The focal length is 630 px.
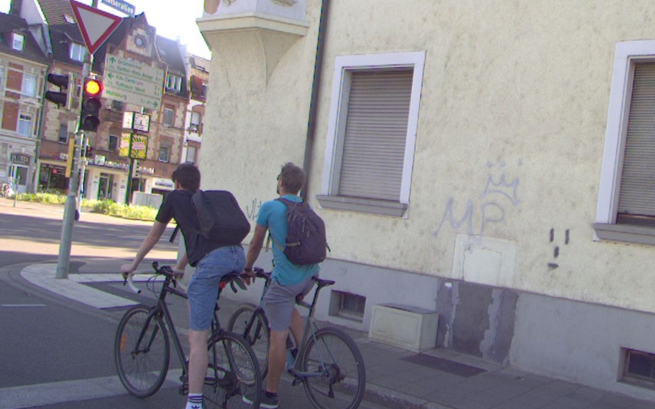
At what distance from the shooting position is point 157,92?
39.1ft

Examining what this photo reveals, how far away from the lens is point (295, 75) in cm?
965

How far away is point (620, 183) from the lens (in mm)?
6413

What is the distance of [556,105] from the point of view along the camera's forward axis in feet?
22.4

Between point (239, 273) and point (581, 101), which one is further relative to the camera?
point (581, 101)

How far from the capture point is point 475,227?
24.3ft

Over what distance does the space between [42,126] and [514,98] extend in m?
59.6

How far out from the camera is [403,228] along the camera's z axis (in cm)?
811

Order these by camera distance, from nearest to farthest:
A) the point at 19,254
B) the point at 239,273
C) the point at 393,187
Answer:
the point at 239,273
the point at 393,187
the point at 19,254

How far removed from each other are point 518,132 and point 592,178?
105 cm

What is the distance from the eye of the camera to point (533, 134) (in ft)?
23.0

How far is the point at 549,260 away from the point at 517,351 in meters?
1.06

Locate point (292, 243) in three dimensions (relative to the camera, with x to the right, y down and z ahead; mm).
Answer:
(-250, 297, 5072)

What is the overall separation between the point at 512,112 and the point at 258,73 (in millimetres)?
4383

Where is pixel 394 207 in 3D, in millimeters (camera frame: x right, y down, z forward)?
(869, 31, 8077)

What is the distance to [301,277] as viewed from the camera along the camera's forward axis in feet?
16.9

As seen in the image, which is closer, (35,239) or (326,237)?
(326,237)

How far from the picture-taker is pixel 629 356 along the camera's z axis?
6160 mm

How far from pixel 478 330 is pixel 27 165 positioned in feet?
195

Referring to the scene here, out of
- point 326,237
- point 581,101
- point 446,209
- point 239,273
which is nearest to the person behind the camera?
point 239,273

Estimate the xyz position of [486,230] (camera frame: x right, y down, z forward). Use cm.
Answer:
(190, 29, 732)

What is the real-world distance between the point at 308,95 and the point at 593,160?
4.43 meters
